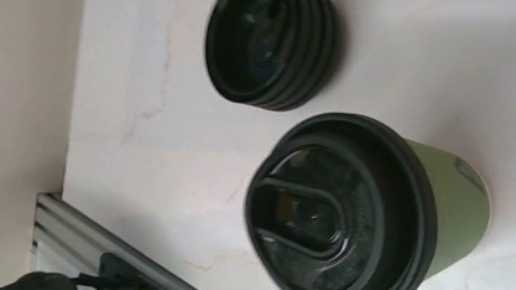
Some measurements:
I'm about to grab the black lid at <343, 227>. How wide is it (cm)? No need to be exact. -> 8
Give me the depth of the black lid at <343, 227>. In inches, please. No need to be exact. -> 7
